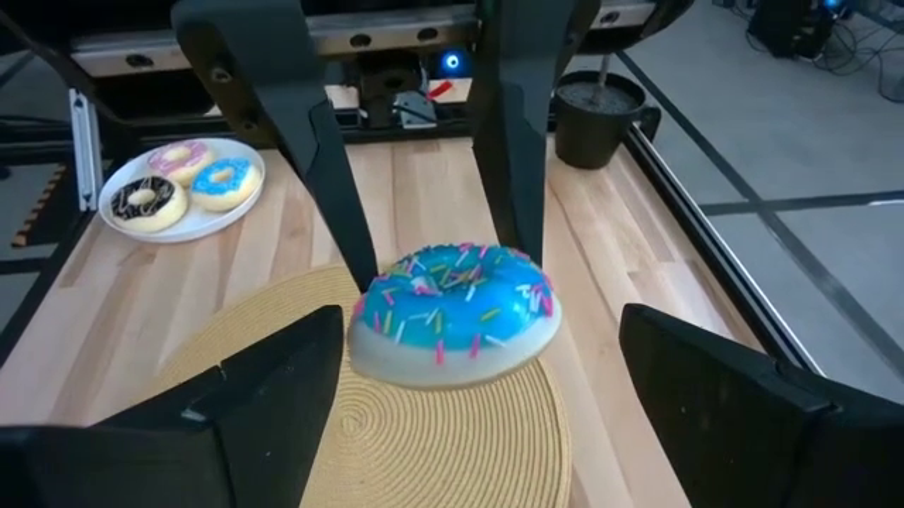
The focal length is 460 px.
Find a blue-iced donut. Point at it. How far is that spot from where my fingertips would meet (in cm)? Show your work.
Where the fingertips would meet: at (495, 329), depth ≈ 10.9 cm
Blue-iced donut: at (456, 318), depth ≈ 8.7 cm
Forward = object depth - fingertip depth = 8.7 - 10.9 = -2.2 cm
Right of the fingertips ≈ -0.9 cm
Down from the fingertips ≈ -0.6 cm
Total distance = sqrt(forward^2 + right^2 + down^2) = sqrt((-2.2)^2 + (-0.9)^2 + (-0.6)^2) = 2.5 cm
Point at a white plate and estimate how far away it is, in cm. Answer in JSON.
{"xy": [199, 223], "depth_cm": 54.3}
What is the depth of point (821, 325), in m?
1.502
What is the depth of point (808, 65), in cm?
294.6
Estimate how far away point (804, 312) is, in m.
1.537
